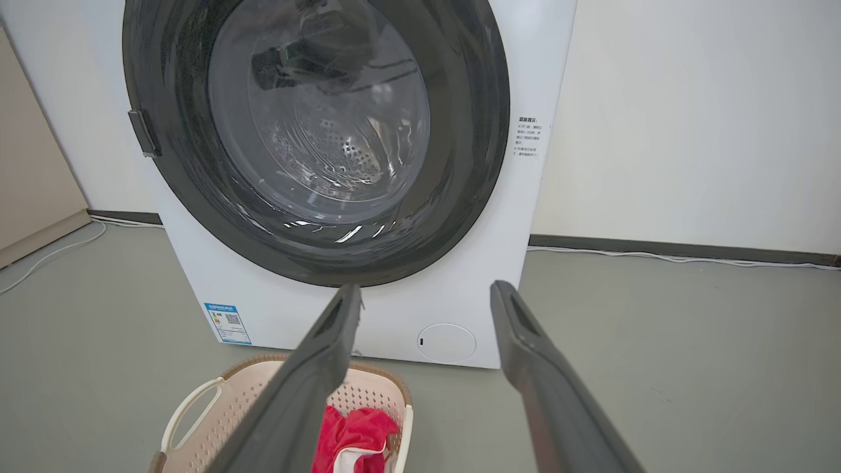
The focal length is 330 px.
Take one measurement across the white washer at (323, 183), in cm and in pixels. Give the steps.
Actual span ~ 58.6 cm
Edge pixels: (149, 183), (539, 183)
Apparent span = 539 - 149 = 390 px
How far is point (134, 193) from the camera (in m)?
1.252
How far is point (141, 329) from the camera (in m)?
0.777
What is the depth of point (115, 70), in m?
0.414
